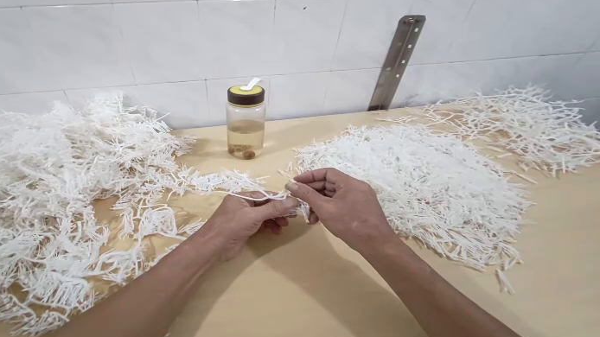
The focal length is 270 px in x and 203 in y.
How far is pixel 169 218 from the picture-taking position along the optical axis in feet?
1.26

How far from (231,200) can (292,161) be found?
221 millimetres

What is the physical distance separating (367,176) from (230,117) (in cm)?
25.5

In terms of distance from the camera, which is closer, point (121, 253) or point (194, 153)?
point (121, 253)

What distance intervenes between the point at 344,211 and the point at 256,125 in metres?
0.26

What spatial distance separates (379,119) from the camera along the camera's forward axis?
73.4 cm

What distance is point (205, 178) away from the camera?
45.5 cm

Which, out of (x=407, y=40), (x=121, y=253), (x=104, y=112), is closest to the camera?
(x=121, y=253)

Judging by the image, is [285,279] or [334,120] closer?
[285,279]

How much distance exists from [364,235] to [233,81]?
0.46 m

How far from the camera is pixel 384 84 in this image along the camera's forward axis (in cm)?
73.8

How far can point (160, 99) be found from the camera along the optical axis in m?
0.54

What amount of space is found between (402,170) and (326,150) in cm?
13.0

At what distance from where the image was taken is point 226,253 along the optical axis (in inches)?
13.29

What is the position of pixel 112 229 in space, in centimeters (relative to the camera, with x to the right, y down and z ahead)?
(-27.0, 12.3, 37.3)

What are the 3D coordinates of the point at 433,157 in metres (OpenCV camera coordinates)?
(0.232, -0.033, 0.581)

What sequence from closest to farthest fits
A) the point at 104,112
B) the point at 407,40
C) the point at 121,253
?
the point at 121,253 < the point at 104,112 < the point at 407,40

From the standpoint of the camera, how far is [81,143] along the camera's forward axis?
0.37m

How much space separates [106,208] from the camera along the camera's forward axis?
397 millimetres

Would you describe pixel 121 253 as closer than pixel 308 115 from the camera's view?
Yes

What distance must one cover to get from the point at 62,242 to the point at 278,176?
348mm

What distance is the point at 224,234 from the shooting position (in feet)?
1.06

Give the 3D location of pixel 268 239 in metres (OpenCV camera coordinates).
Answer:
(-0.046, 0.127, 0.407)
